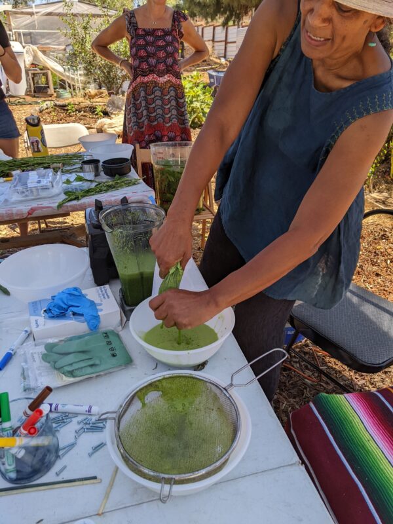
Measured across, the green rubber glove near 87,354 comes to 3.5 inches.
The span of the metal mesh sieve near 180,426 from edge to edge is 8.3 inches.
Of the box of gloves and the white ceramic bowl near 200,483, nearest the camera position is the white ceramic bowl.
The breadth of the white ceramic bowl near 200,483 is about 9.5 inches.
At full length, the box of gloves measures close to 8.4 inches.
